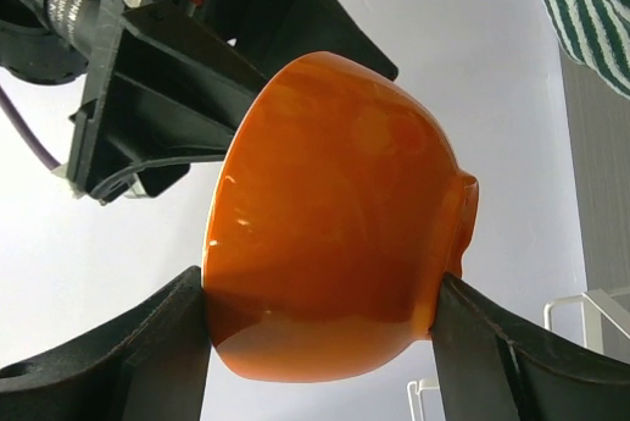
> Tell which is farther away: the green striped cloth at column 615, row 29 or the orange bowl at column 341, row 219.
green striped cloth
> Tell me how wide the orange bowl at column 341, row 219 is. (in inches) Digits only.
2.9
